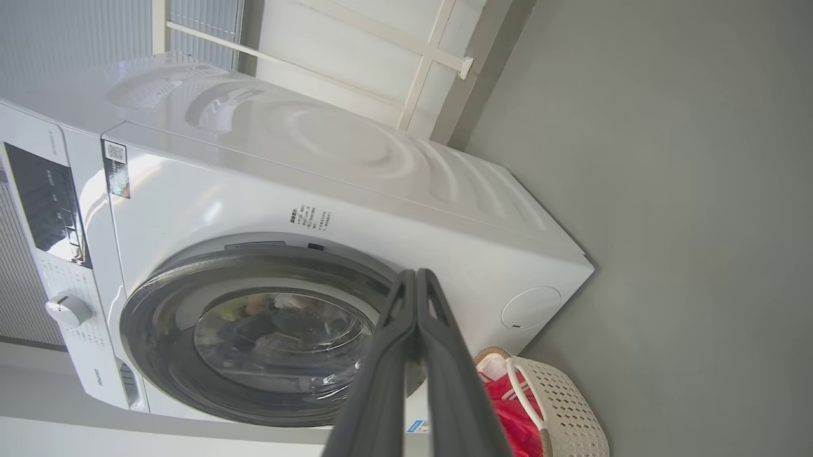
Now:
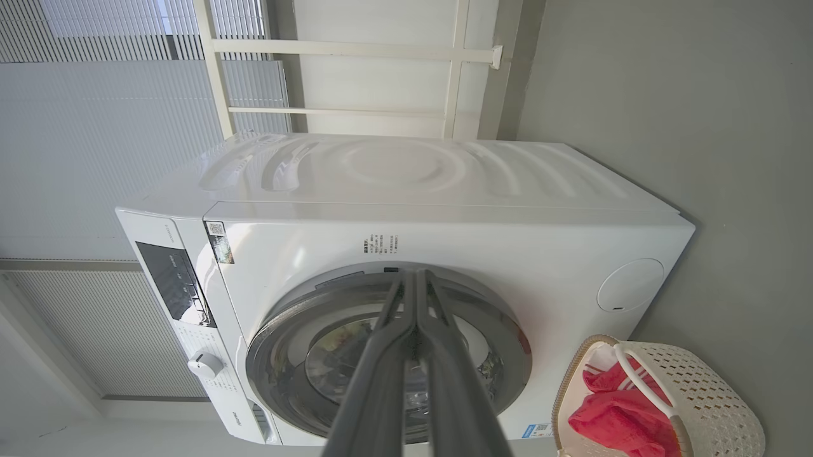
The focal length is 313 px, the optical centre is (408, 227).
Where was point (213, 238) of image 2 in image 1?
[109, 163]
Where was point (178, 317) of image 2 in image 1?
[44, 247]
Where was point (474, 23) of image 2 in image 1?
[453, 27]
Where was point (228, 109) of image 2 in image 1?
[167, 23]
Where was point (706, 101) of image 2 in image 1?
[631, 163]
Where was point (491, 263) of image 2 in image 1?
[417, 262]
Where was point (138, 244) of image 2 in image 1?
[8, 146]
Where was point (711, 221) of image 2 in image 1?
[608, 268]
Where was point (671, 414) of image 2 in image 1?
[541, 427]
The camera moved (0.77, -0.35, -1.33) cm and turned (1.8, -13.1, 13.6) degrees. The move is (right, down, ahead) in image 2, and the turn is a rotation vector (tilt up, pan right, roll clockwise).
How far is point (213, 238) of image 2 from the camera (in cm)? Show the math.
Match in image 1: (109, 163)
Lens distortion: too large to triangulate
Depth by eye ≈ 39.6 cm
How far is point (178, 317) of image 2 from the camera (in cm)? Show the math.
Match in image 1: (44, 247)
Lens distortion: too large to triangulate
Depth by eye ≈ 47.7 cm
